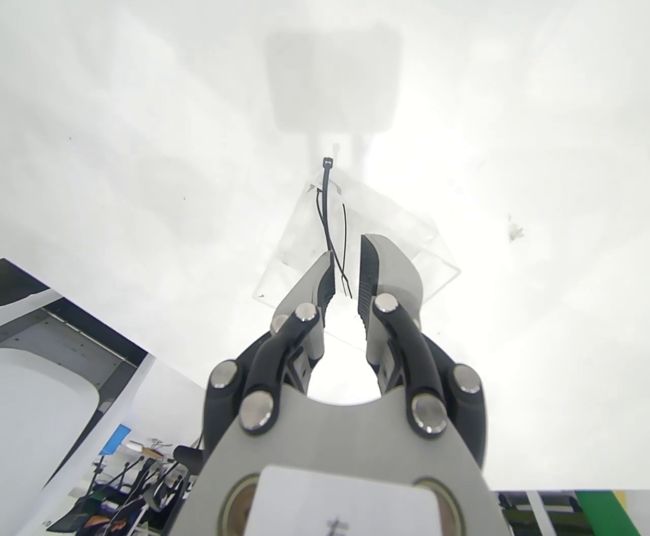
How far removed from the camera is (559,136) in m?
0.120

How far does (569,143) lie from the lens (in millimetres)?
121

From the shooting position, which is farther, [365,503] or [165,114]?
[165,114]

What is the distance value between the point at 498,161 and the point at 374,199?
74 mm

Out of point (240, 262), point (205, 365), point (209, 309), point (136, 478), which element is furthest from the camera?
point (136, 478)

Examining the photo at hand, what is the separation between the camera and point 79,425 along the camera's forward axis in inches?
11.62

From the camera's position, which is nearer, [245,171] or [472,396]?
[472,396]

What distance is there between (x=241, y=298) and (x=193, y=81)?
0.555 feet

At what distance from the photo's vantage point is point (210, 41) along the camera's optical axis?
11.9cm

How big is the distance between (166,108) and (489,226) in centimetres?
21.8

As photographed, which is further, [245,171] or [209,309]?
[209,309]

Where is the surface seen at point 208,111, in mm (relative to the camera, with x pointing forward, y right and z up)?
(137, -82, 84)

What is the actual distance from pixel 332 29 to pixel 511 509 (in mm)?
2707

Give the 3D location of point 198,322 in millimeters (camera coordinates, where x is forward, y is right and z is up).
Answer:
(247, -160, -78)

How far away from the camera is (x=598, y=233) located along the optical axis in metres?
0.143

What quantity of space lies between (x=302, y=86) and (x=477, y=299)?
19.3 centimetres

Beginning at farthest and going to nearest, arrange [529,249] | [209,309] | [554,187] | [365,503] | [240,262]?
[209,309] > [240,262] > [529,249] > [554,187] > [365,503]

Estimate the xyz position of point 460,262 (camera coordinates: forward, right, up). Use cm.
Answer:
(16.7, 8.6, -0.9)

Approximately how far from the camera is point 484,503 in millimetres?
46

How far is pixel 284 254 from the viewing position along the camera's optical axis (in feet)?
0.609

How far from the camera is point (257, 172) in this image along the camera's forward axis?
0.500 feet

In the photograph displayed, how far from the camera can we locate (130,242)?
0.198 metres

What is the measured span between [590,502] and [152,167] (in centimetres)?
258.6
